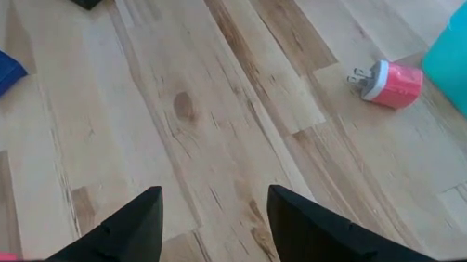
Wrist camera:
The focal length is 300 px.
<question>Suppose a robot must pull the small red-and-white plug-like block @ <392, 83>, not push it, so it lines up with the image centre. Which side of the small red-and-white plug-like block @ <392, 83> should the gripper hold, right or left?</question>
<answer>left</answer>
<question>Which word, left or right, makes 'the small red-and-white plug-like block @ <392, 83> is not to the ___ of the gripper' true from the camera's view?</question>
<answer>left</answer>
